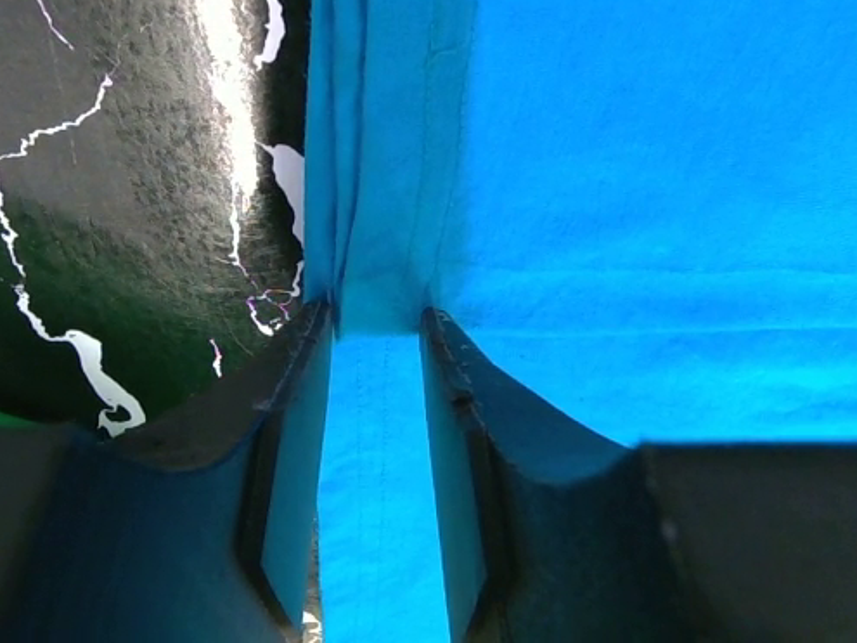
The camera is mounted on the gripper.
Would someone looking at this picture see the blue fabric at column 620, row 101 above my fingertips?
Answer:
Yes.
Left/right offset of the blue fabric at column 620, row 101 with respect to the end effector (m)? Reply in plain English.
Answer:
Lining my fingers up with the blue fabric at column 620, row 101 takes a sideways move of 0.047m right.
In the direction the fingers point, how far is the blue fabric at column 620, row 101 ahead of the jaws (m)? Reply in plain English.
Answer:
Measured along the approach axis, the fingertips are short of the blue fabric at column 620, row 101 by 0.021m.
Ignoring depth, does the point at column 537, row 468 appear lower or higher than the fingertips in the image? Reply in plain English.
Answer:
The point at column 537, row 468 is lower in the image.
